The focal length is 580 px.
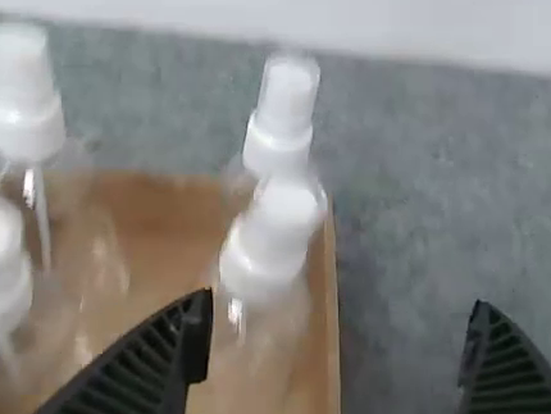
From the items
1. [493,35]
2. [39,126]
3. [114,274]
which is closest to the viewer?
[39,126]

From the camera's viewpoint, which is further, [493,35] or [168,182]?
[493,35]

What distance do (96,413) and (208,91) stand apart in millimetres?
382

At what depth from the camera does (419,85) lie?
18.95 inches

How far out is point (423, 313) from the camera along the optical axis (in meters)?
0.363

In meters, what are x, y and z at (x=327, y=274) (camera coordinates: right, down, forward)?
(0.029, 0.037, 0.319)

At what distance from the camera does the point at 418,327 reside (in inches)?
14.10

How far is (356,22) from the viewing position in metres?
0.494

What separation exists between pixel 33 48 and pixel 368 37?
0.339 m

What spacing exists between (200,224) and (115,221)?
0.051 meters

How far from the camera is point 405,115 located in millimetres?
461

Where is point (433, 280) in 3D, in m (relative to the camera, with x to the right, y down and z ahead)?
(0.103, 0.047, 0.376)

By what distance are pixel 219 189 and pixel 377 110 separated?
18.4cm

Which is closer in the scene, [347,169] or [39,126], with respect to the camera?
[39,126]

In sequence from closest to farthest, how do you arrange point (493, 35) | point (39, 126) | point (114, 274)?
point (39, 126), point (114, 274), point (493, 35)

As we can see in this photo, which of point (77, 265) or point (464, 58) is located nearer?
point (77, 265)

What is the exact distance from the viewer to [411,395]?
0.336 metres

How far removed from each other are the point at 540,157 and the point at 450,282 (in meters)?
0.138

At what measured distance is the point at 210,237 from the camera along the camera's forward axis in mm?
362

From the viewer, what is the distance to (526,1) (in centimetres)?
46.8

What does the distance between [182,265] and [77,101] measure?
0.564 ft

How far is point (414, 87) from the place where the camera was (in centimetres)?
48.0

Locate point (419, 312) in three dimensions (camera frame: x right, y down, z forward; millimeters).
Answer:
(90, 66, 364)
